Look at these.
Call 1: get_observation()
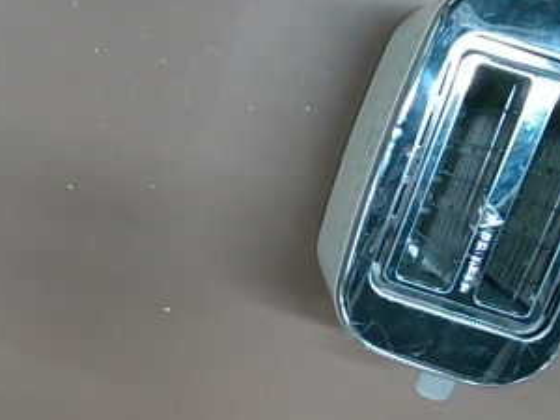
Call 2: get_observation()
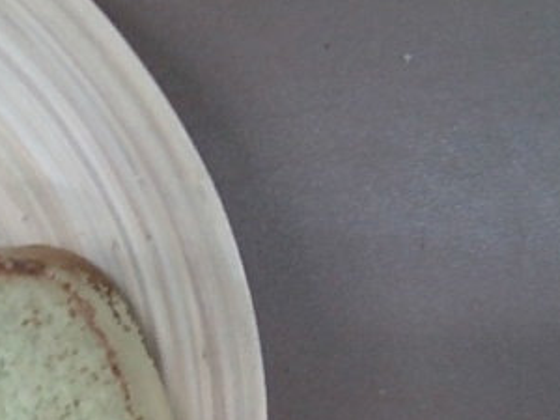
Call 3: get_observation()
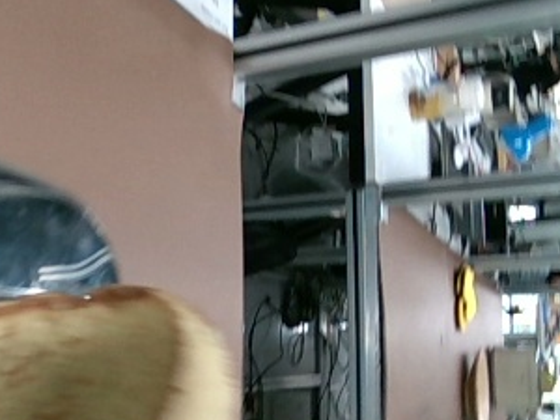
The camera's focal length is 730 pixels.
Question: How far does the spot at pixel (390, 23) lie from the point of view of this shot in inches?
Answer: 29.4 inches

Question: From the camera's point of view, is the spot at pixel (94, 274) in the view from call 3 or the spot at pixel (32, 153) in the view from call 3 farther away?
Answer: The spot at pixel (32, 153) in the view from call 3

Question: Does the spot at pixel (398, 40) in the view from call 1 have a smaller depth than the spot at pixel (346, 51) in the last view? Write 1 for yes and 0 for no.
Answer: 1

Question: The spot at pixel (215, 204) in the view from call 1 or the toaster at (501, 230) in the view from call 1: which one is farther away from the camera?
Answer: The spot at pixel (215, 204) in the view from call 1

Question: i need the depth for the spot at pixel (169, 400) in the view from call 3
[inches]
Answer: 6.4 inches

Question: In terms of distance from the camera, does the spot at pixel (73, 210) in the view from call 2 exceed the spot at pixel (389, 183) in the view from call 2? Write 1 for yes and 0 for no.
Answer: 0

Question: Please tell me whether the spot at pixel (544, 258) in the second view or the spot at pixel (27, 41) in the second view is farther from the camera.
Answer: The spot at pixel (544, 258) in the second view

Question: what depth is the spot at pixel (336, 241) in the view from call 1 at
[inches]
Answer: 20.5 inches

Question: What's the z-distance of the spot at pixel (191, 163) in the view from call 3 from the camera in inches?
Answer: 27.6 inches

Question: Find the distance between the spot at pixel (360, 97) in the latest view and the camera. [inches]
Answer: 60.7 inches

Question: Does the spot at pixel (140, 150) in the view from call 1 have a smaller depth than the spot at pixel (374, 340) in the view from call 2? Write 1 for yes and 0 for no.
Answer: 0

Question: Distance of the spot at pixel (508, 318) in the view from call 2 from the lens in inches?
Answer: 7.8 inches

